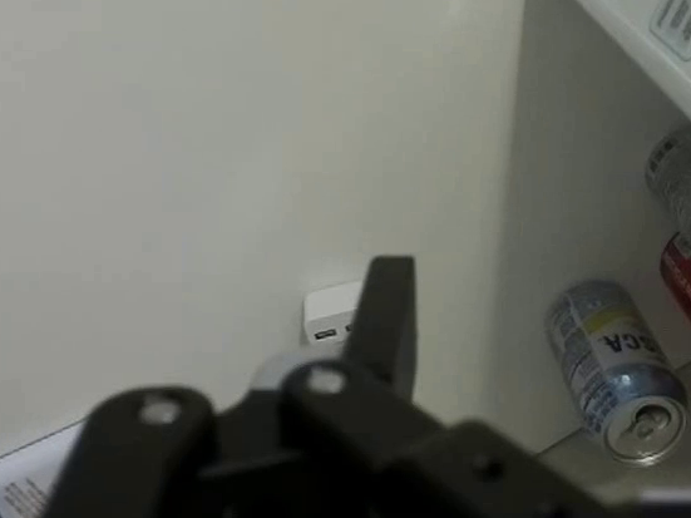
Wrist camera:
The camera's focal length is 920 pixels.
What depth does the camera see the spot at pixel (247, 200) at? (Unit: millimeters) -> Roughly 573 millimeters
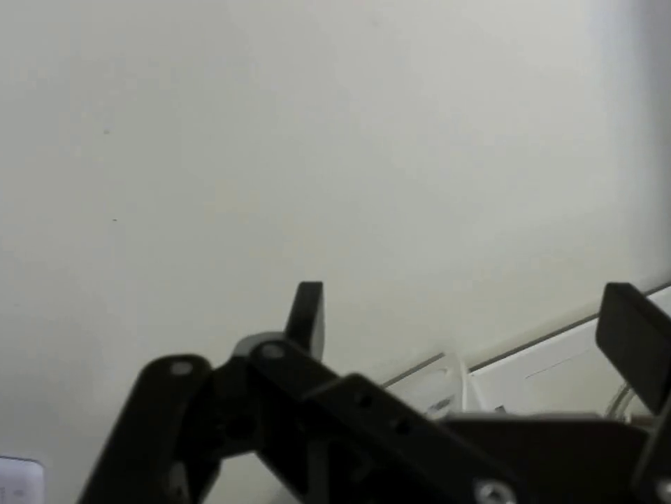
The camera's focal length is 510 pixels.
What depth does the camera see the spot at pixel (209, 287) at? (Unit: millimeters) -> Roughly 524 millimeters
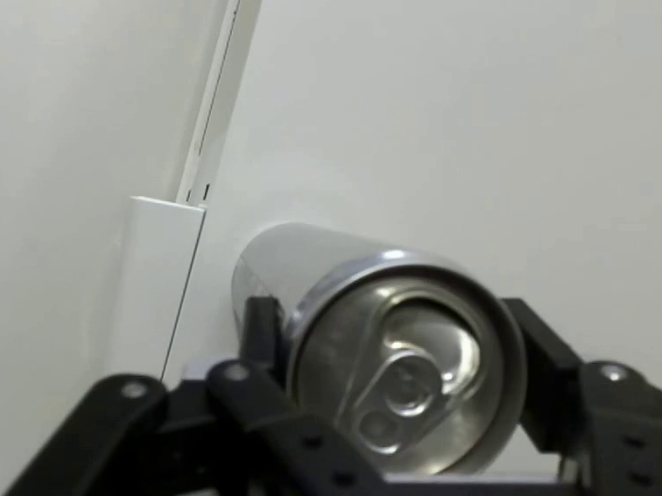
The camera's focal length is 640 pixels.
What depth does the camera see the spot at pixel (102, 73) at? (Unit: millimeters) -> Roughly 557 millimeters
